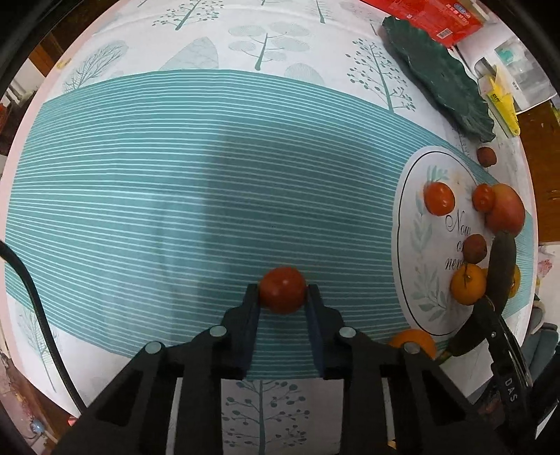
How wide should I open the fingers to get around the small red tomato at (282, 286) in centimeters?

About 2.5 cm

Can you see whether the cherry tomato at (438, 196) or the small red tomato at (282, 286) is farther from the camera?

The cherry tomato

